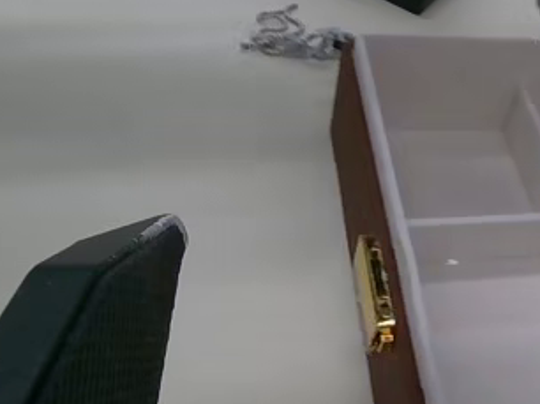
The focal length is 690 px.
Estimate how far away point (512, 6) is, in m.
0.406
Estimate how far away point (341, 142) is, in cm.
28.6
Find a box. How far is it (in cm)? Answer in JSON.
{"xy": [512, 172], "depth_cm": 30.1}
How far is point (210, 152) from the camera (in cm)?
29.7
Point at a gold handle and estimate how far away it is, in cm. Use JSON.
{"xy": [378, 321], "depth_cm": 20.4}
